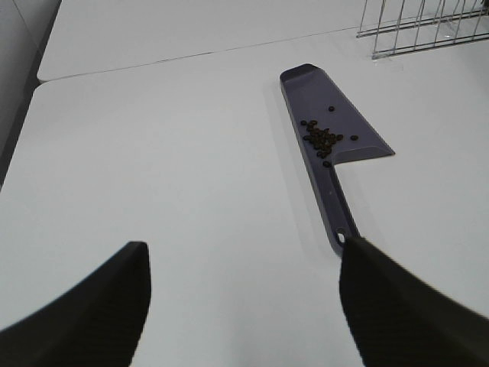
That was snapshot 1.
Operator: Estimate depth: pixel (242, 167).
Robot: 484 mm
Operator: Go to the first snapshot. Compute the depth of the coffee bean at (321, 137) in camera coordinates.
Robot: 506 mm
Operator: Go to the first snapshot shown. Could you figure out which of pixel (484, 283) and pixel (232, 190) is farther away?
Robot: pixel (232, 190)
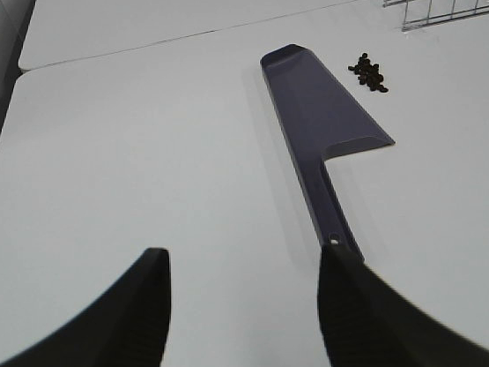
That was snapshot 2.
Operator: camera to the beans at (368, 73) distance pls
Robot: 557 mm
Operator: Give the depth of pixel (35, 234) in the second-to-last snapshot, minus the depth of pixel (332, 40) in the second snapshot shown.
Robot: -168 mm
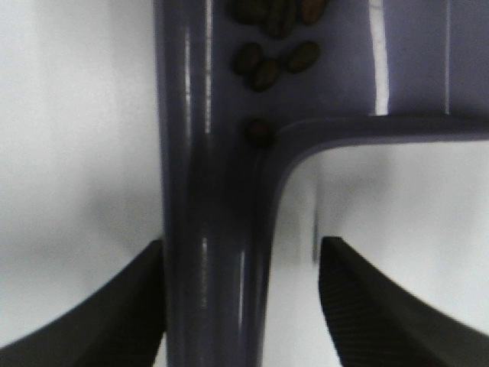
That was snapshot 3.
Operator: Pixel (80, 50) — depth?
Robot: 104 mm
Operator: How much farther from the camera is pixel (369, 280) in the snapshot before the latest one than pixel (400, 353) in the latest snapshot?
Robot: 30 mm
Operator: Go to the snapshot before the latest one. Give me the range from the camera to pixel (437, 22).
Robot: 608 mm
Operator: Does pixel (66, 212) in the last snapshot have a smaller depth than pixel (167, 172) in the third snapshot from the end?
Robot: yes
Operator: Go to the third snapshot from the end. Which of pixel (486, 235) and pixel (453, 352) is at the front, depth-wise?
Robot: pixel (453, 352)
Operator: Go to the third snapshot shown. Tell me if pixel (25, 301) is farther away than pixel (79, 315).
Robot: yes
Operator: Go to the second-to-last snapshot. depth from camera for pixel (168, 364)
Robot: 360 mm
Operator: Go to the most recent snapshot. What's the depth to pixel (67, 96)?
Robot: 108 mm
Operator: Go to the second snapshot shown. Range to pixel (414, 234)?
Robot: 405 mm
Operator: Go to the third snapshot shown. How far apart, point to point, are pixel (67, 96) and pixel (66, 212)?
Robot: 36 mm
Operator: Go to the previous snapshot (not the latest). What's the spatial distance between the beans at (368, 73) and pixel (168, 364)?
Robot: 412 mm
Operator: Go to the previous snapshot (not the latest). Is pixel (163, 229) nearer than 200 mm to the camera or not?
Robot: no
